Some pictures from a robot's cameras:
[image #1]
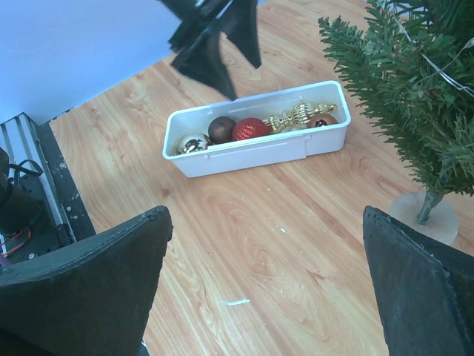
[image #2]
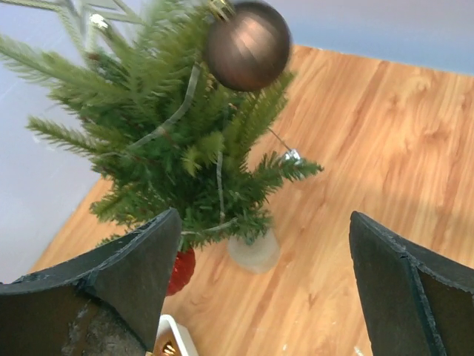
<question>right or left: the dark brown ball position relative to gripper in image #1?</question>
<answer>left</answer>
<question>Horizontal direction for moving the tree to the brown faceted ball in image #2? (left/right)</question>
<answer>right</answer>
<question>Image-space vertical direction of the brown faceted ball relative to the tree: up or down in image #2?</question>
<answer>up</answer>
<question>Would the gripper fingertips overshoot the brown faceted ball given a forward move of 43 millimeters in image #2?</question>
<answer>no</answer>
